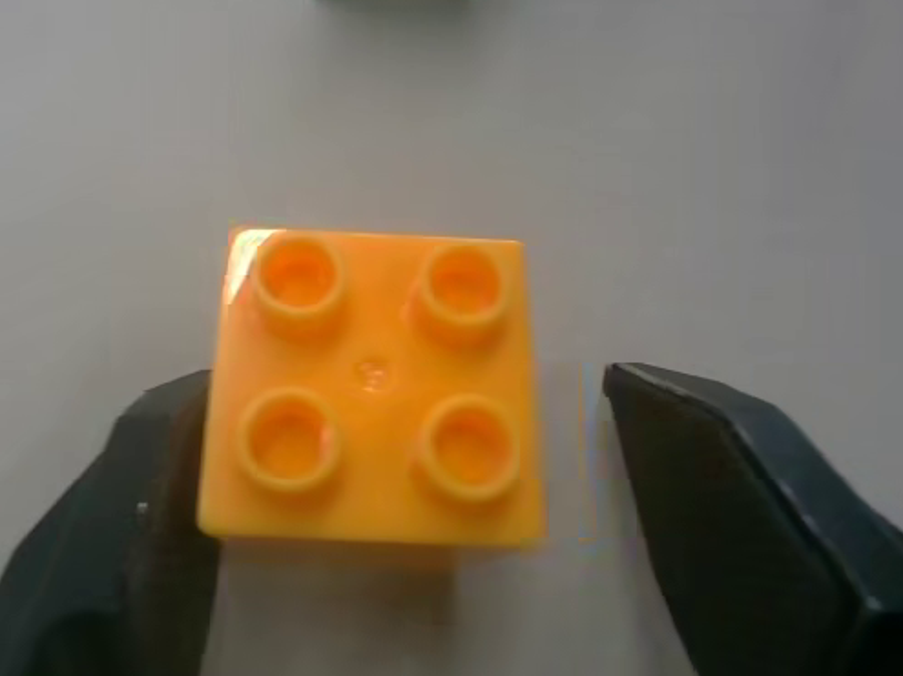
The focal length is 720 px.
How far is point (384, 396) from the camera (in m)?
0.078
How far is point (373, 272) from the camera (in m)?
0.080
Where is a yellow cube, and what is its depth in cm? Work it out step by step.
Pixel: (371, 414)
Edges: (213, 381), (535, 394)
Span in the image = sqrt((535 - 213)^2 + (394 - 381)^2) = 322 px
True span: about 3.3 cm
Depth = focal length * true span / span in the image = 720 * 3.3 / 322 = 7.4 cm
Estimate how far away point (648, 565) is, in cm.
9.3
